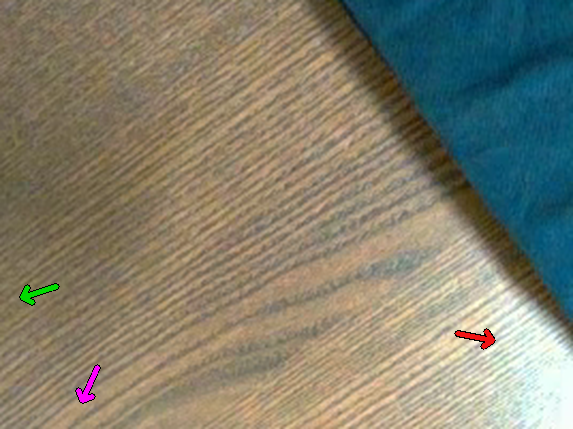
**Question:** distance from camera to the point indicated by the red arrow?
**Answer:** 21cm

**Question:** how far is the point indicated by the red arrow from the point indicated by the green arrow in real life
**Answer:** 14cm

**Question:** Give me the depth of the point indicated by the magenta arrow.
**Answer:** 21cm

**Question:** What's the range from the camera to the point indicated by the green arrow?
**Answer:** 21cm

